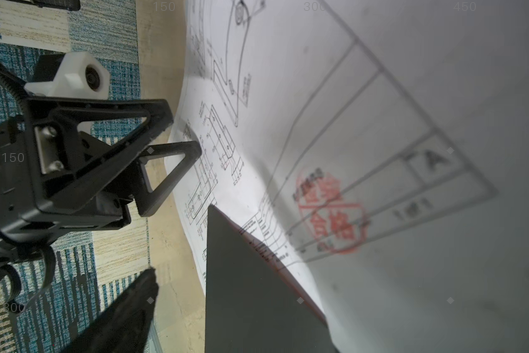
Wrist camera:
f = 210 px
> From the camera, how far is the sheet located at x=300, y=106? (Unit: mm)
about 98 mm
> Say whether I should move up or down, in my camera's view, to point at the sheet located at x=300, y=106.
up
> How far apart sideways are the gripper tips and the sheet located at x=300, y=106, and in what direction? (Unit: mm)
30 mm to the right
